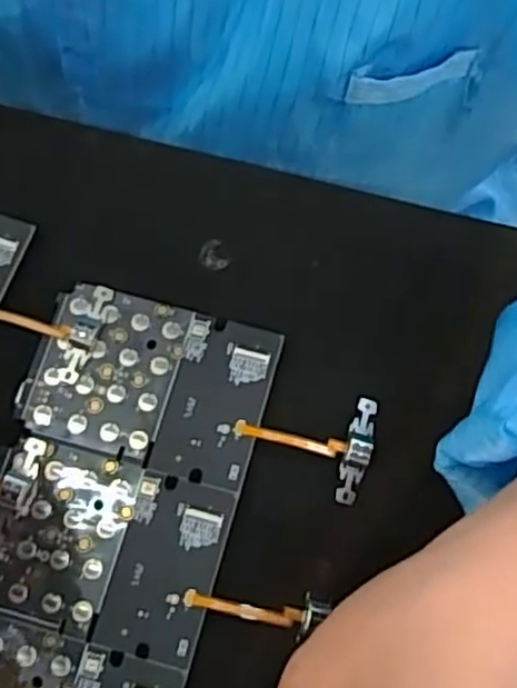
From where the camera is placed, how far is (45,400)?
0.254 metres

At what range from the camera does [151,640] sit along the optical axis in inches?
9.02

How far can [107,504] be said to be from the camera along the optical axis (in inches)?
9.56

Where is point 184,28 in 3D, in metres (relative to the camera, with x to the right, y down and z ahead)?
(-0.022, -0.096, 0.235)

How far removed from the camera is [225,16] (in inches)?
8.92

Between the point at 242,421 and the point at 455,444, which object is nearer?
the point at 455,444

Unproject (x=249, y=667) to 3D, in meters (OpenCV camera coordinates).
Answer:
(-0.003, 0.100, 0.228)

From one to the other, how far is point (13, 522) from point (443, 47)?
0.196 m

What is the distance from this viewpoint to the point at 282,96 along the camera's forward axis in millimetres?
238

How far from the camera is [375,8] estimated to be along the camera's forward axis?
0.671 feet

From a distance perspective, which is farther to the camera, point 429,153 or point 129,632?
point 429,153

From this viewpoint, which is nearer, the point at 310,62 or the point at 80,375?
the point at 310,62

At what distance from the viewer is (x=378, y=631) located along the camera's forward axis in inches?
6.92

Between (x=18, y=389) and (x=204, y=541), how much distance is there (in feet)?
0.267

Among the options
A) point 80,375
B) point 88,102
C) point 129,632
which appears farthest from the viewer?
point 88,102

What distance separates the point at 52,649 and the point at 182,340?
10.6cm

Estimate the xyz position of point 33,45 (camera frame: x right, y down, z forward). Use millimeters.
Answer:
(-74, -99, 258)

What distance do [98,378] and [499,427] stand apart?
0.443ft

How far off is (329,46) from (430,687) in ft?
0.559

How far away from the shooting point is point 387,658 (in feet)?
0.556

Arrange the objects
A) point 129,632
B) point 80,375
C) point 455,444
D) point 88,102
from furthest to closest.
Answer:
point 88,102
point 80,375
point 129,632
point 455,444

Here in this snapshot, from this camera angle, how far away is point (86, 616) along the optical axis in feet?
0.762

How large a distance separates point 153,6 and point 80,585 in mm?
179
